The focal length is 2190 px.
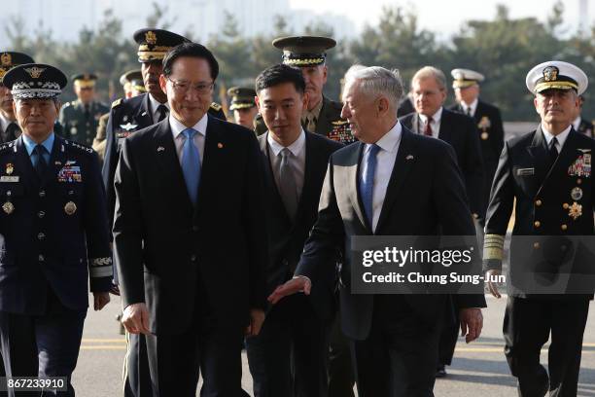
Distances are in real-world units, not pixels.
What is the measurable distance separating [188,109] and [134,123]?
316cm

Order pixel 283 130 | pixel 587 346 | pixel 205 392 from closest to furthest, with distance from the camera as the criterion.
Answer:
pixel 205 392, pixel 283 130, pixel 587 346

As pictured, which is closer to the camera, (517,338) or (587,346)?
(517,338)

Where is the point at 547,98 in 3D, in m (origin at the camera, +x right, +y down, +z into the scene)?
(1.34, -0.53, 11.75)

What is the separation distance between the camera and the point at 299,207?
10.9 meters

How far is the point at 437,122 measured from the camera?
56.6 ft

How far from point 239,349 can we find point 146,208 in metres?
0.71

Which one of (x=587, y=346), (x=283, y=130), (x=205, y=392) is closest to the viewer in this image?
(x=205, y=392)

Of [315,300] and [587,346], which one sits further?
[587,346]

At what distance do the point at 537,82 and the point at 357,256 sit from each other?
256 cm

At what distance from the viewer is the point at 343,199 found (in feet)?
32.0

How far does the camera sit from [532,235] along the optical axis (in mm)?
11713

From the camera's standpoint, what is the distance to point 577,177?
1167 centimetres

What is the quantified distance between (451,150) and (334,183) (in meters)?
0.60

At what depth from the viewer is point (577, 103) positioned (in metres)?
11.9

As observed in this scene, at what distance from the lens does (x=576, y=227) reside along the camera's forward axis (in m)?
11.7

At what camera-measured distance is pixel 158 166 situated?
30.0ft

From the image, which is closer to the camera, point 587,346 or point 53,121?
point 53,121

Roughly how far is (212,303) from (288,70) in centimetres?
202

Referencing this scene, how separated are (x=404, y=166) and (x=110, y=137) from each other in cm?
331

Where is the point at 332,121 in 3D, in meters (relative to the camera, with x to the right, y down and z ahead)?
(0.20, -0.45, 12.65)

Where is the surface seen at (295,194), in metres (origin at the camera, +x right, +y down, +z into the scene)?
(-0.01, -0.02, 10.96)

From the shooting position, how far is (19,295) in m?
10.6
